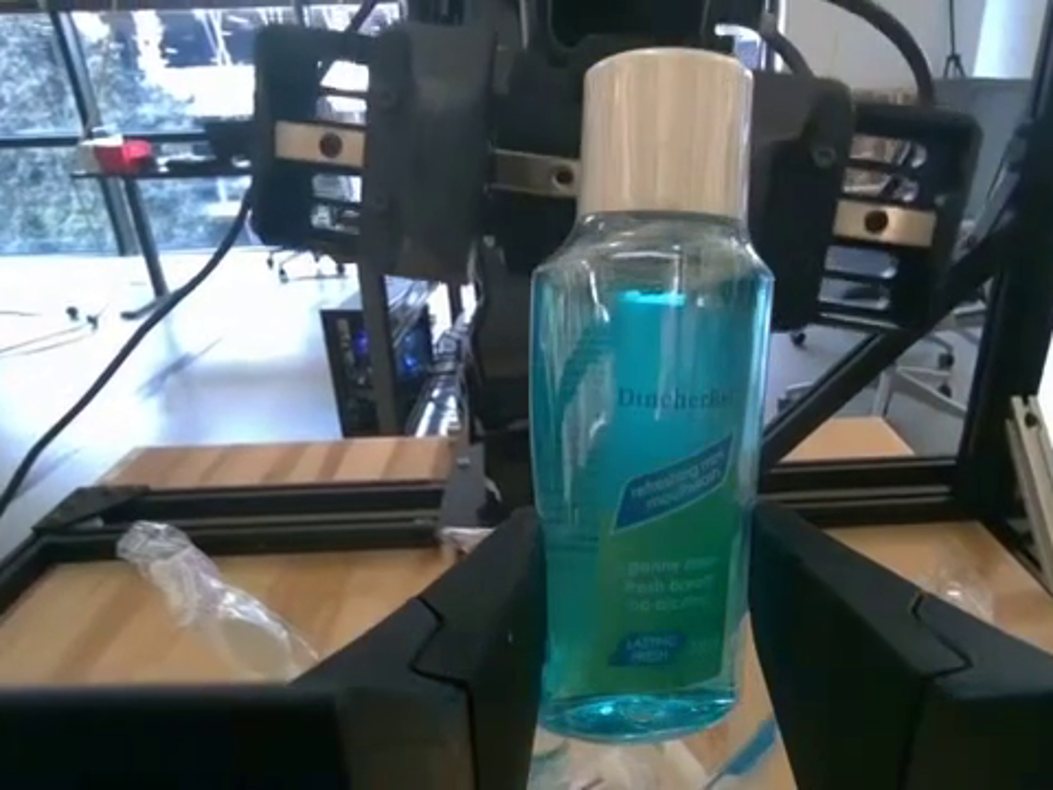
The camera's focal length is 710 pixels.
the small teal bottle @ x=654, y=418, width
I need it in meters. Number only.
0.031

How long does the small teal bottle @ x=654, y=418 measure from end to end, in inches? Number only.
3.6

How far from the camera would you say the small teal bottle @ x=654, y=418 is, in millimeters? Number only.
88

